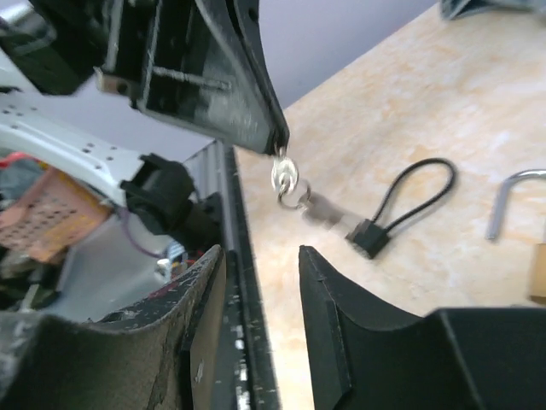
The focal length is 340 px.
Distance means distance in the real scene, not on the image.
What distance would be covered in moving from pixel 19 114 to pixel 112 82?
334mm

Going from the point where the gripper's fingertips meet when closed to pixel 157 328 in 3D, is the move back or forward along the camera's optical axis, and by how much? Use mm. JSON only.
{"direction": "back", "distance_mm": 86}

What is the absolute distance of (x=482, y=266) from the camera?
275mm

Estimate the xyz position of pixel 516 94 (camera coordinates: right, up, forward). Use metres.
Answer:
(0.271, 0.126, 0.367)

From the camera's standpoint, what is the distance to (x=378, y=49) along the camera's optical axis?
0.610 metres

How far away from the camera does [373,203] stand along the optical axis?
38.5cm

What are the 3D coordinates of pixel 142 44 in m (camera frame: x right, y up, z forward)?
(-0.070, 0.088, 0.178)

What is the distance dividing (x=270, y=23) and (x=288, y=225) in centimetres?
41.9

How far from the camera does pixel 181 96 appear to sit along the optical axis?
17.4 centimetres

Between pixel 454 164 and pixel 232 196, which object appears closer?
pixel 454 164

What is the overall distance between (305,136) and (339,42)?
25.4 centimetres

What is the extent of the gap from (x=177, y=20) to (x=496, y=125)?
347 mm

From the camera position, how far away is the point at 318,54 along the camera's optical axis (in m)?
0.679

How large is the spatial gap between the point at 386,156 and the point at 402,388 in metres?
0.404

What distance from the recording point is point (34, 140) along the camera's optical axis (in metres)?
0.405

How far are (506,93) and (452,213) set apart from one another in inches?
6.80

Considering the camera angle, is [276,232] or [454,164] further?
[276,232]

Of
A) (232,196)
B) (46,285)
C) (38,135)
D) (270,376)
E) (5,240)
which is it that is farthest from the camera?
(5,240)

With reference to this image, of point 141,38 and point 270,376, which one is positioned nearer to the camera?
point 141,38

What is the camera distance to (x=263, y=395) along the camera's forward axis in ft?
1.032

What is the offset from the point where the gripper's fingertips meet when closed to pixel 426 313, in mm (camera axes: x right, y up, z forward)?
(132, -68, 128)

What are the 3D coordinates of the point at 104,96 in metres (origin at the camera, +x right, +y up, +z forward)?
(-0.340, 0.223, 0.669)

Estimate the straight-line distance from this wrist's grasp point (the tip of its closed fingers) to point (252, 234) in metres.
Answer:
0.328

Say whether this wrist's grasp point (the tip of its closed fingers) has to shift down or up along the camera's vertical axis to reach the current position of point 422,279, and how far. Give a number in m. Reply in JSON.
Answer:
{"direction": "down", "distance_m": 0.044}

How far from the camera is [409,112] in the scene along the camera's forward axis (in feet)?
1.479

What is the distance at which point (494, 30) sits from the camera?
1.498 feet

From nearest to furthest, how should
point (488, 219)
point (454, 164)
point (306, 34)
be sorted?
point (488, 219), point (454, 164), point (306, 34)
